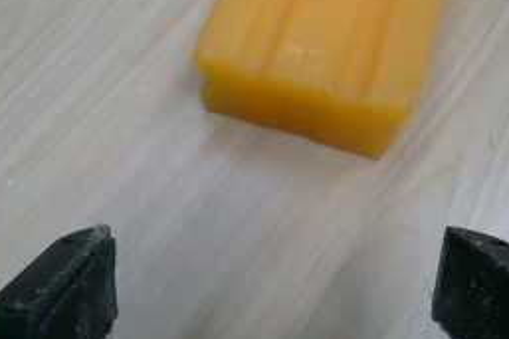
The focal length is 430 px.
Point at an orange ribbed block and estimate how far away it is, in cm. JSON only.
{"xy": [311, 54], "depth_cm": 13.2}
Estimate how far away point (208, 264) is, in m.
0.143
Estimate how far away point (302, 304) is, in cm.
13.8
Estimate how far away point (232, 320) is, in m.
0.137
